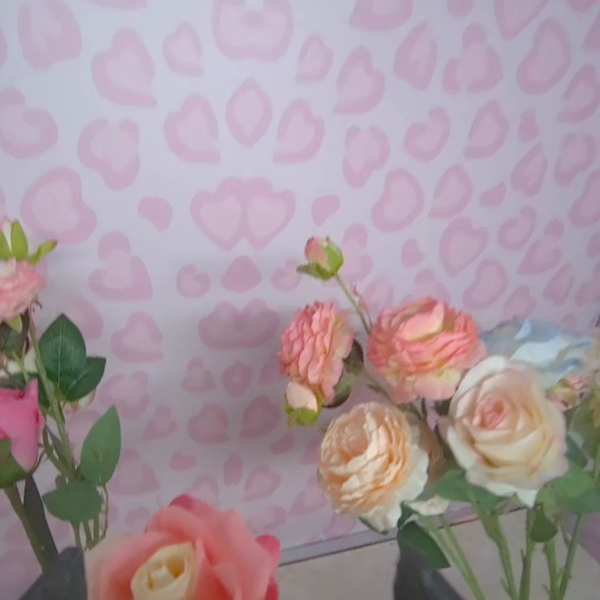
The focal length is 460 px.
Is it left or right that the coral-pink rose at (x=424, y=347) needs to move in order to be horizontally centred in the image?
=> Left
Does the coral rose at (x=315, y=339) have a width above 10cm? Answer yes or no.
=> No
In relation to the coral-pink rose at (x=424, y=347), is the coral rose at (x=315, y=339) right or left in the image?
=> Left
